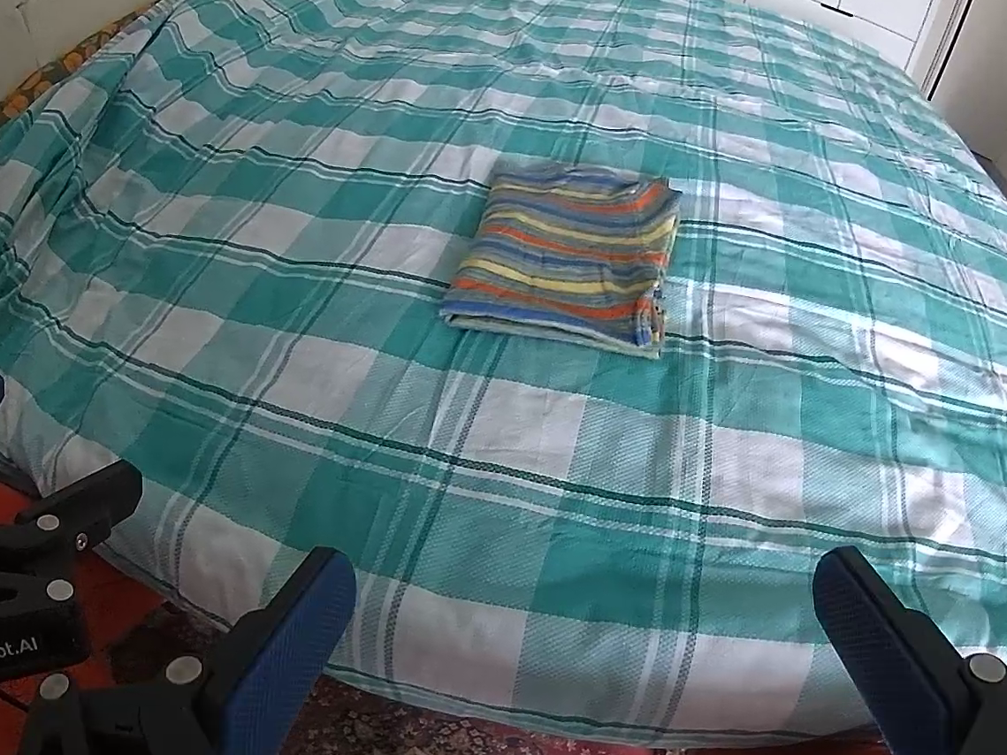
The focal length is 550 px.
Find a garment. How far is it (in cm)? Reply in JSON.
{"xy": [570, 250], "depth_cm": 51.4}
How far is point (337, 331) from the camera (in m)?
0.428
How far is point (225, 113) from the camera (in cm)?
63.3
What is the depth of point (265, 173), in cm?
56.6
